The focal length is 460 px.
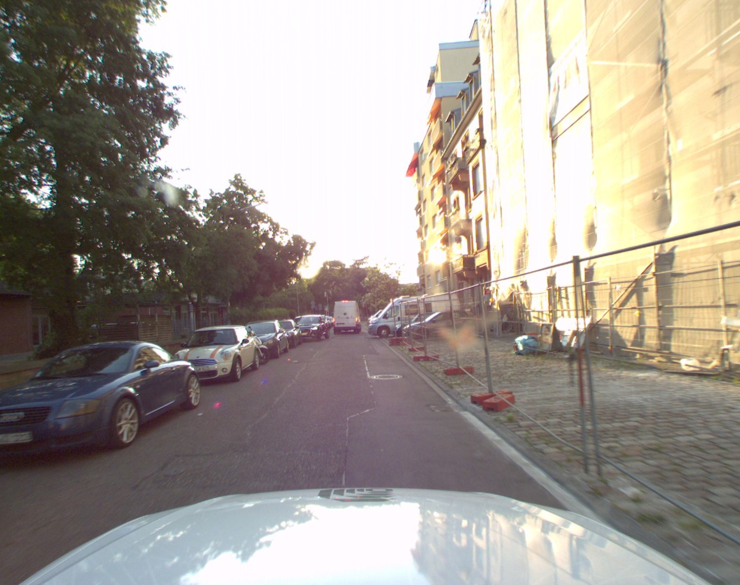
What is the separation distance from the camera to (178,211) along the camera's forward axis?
14.0m

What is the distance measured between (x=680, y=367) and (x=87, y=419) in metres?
10.3

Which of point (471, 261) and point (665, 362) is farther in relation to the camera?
point (471, 261)

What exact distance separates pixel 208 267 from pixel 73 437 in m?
18.7

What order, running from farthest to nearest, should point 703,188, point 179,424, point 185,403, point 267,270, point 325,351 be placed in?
point 267,270
point 325,351
point 703,188
point 185,403
point 179,424

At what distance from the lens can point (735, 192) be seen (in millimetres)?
8669

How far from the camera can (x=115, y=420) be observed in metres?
5.38

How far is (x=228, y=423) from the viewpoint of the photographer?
21.9ft

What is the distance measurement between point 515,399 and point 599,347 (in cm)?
639

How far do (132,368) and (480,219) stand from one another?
82.8 feet

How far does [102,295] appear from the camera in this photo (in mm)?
13986

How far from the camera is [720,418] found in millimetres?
5795

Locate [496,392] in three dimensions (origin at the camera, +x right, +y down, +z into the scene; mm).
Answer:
(2071, 1646, 7658)

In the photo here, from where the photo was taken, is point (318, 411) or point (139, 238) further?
point (139, 238)

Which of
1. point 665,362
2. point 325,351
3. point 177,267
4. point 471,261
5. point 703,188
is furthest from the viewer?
point 471,261

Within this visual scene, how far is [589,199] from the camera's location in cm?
1408

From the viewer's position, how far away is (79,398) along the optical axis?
5.11 m

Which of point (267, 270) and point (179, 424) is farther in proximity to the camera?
point (267, 270)

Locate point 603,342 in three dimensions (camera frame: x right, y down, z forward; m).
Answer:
(6.27, 1.35, 12.69)

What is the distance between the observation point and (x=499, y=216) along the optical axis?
2222 cm

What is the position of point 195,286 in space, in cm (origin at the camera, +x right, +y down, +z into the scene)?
(-890, -26, 2280)

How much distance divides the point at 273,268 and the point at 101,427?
30.4 metres

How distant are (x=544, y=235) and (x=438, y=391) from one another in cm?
1375
